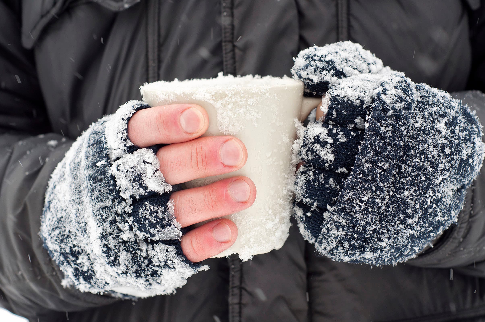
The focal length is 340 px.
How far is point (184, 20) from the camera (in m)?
0.261
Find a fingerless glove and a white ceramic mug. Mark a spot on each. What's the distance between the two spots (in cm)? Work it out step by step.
Fingerless glove: at (114, 216), depth ≈ 17.8 cm
White ceramic mug: at (261, 140), depth ≈ 16.5 cm
Gap in the image plane ≈ 8.6 cm
Depth gap = 17.8 - 16.5 = 1.3 cm
Total distance = √(gap in the image plane² + depth gap²) = √(8.6² + 1.3²) = 8.7 cm
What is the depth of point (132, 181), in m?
0.168
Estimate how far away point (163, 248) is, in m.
0.182
